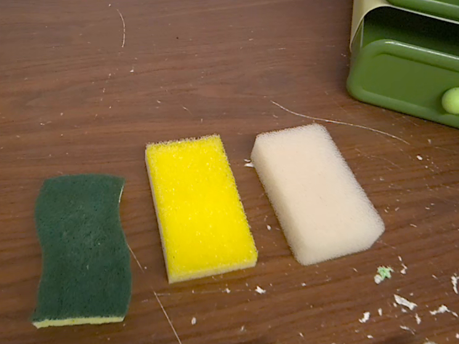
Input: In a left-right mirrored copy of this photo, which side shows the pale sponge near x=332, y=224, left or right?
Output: Left
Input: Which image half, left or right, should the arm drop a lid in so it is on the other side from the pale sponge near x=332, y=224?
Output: Left
